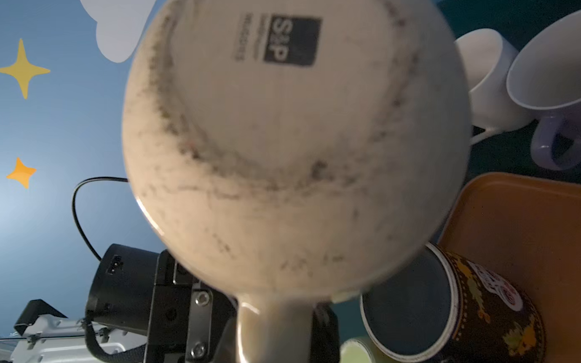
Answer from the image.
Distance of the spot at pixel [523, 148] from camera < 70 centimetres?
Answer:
Yes
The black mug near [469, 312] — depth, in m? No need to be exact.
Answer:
Estimated at 0.24 metres.
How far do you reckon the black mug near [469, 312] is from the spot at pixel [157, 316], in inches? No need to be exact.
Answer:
I get 9 inches.
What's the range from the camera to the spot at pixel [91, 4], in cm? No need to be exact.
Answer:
About 52 centimetres.
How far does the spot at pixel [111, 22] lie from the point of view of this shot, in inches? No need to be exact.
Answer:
It's 21 inches away.
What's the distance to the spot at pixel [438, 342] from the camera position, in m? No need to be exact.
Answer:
I'd estimate 0.24 metres.
